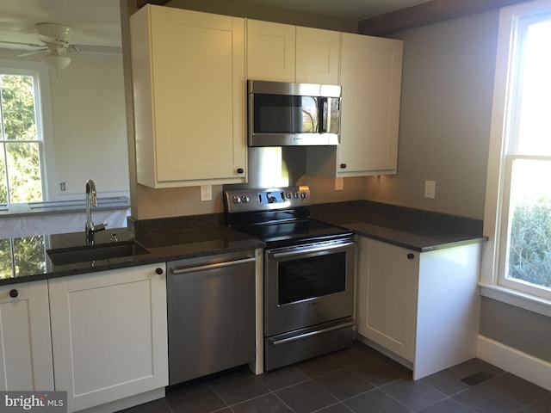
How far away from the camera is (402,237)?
9.22 ft

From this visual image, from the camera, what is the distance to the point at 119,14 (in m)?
3.80

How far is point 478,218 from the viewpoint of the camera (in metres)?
2.93

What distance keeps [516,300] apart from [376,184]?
1.38 metres

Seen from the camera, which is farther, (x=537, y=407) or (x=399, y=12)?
(x=399, y=12)

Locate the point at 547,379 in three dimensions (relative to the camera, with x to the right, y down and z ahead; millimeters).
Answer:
(1607, 1021, 2625)

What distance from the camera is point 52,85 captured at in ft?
17.9

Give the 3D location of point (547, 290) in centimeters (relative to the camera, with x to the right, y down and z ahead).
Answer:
(161, 50, 262)

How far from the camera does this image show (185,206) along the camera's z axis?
3.00 m

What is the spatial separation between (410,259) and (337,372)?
857 millimetres

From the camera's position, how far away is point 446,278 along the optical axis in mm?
2752

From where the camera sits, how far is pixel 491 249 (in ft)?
9.37

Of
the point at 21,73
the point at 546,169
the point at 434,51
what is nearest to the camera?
the point at 546,169

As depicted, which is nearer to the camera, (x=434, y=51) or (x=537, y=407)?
(x=537, y=407)

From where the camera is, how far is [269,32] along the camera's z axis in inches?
108

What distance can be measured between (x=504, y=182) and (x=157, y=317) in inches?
87.7

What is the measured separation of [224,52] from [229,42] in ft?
0.22

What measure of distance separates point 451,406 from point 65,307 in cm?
211

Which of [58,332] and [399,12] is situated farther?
[399,12]

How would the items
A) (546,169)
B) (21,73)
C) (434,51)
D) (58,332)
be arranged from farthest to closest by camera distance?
1. (21,73)
2. (434,51)
3. (546,169)
4. (58,332)

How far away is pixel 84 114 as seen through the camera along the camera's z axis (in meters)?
5.70

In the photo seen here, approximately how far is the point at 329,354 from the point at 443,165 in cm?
154

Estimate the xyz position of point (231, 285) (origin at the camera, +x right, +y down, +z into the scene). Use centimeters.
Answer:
(-26, 46, 257)
